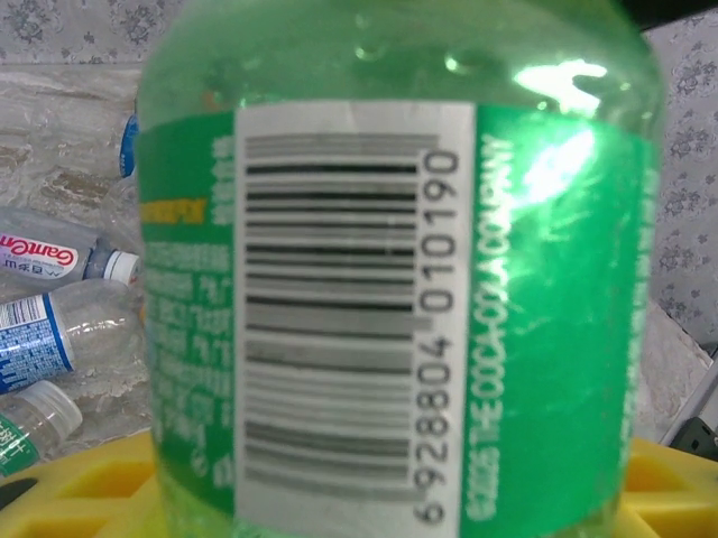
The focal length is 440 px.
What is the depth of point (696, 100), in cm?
59.9
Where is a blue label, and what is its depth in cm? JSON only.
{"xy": [34, 353], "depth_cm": 27.3}
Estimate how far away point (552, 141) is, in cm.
4.7
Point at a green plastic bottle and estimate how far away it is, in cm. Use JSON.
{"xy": [397, 193], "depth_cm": 4.6}
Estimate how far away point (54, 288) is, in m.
0.321
